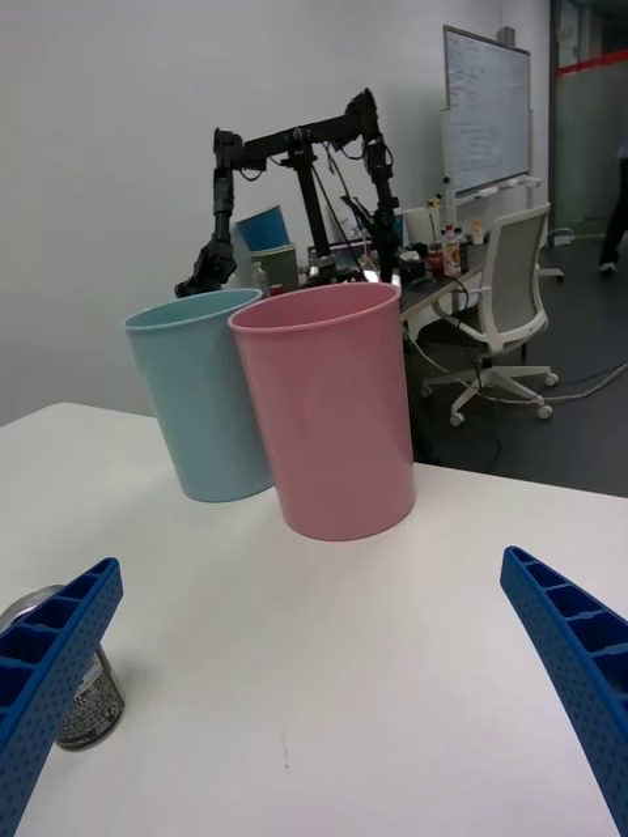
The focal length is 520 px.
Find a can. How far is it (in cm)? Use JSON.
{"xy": [98, 701], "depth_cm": 34.8}
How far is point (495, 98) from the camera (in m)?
3.584
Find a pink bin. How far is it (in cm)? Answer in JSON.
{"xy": [327, 390], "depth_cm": 43.6}
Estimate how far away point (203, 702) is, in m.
0.368
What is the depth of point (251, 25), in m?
2.116
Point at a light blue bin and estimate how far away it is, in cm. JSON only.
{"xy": [192, 373], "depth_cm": 54.5}
